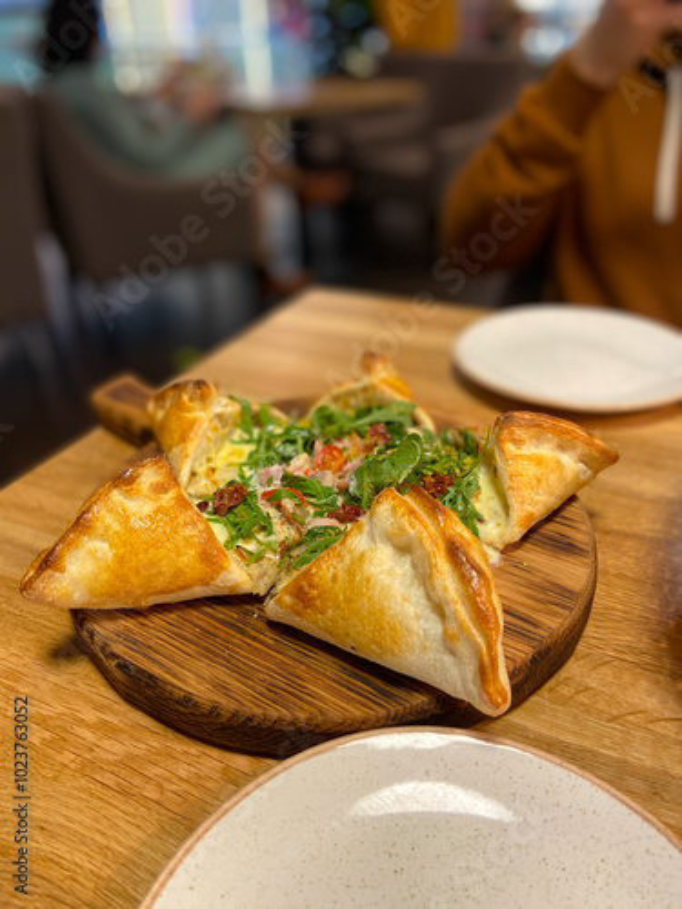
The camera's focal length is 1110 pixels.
Which of the blurred chair at (133, 209) and point (339, 433) is at the greater distance from the camera? Format: JSON

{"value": "blurred chair at (133, 209)"}

is point (119, 209) more distant from the lens than the wooden table top at (328, 97)
Format: JSON

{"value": false}

What's the z-distance of point (211, 100) from the camera? (Unit: meters) Format: JSON

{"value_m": 3.16}

